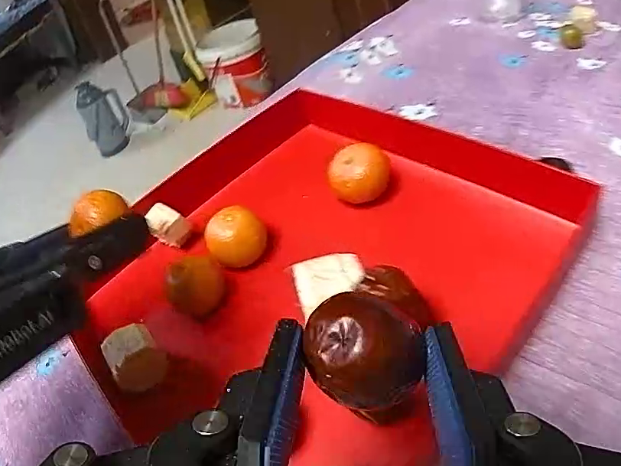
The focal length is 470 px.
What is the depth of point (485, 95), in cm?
35.9
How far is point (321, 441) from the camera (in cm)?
18.4
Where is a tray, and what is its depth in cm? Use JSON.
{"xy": [487, 226], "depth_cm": 25.8}
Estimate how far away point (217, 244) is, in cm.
25.5
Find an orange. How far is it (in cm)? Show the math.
Pixel: (236, 237)
Edges: (213, 215), (257, 259)
Span in pixels = sqrt((257 - 213)**2 + (259 - 215)**2) = 62 px
Actual span ~ 3.6 cm
Distance from the camera = focal length * actual span / span in pixels = 470 * 3.6 / 62 = 27.3 cm
